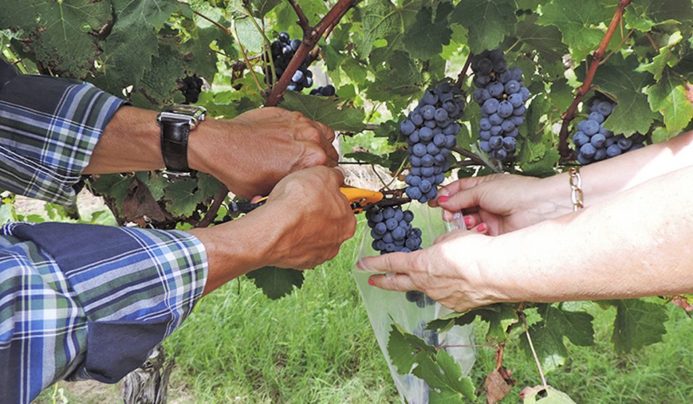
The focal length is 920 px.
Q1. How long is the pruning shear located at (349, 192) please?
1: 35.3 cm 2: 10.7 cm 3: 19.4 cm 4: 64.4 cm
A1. 3

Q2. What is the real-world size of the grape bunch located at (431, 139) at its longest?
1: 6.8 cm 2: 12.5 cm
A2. 2

